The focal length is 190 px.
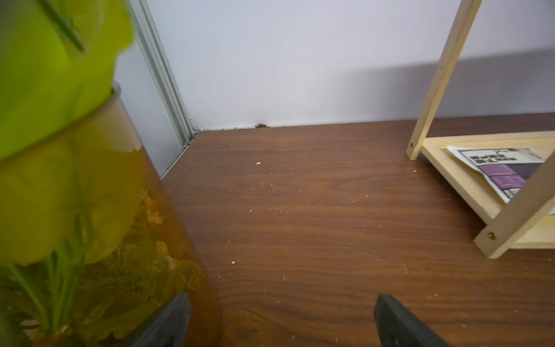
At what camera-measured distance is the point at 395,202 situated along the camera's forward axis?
24.6 centimetres

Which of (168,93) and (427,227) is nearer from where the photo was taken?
(427,227)

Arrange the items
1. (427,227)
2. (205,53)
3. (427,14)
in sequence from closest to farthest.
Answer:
(427,227) → (427,14) → (205,53)

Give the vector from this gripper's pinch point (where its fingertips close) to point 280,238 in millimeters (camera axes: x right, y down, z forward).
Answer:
(3, 5, 128)

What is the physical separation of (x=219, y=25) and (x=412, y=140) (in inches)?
16.03

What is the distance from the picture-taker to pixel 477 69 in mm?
376

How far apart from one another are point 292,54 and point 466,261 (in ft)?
1.37

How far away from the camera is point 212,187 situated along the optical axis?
0.30 m

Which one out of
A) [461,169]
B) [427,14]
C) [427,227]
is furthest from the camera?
[427,14]

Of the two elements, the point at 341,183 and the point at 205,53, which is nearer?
the point at 341,183

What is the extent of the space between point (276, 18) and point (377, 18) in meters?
0.18

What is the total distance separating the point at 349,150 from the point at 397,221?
0.502ft

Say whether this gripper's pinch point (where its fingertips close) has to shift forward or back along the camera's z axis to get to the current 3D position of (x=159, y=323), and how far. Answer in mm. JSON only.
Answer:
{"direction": "back", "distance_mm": 19}

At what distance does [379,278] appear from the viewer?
7.14 inches

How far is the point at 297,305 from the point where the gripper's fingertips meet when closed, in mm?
90

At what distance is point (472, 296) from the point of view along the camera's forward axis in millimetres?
163

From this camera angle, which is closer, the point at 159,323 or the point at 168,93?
the point at 159,323

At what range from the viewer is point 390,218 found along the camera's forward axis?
0.23 metres

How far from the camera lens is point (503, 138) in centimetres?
27.6

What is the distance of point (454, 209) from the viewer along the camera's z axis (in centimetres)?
22.8

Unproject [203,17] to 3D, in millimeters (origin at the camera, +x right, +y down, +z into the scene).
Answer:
(-146, -310, 380)

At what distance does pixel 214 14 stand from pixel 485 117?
0.55 meters

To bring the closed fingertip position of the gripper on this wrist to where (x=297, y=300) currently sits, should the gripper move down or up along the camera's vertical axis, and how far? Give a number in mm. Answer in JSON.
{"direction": "down", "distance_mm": 44}

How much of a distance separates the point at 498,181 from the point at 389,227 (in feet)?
0.39

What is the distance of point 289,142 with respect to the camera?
384 millimetres

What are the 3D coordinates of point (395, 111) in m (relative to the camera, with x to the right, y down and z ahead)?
(0.270, -0.162, 0.444)

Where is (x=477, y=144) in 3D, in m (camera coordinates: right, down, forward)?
(0.285, -0.058, 0.278)
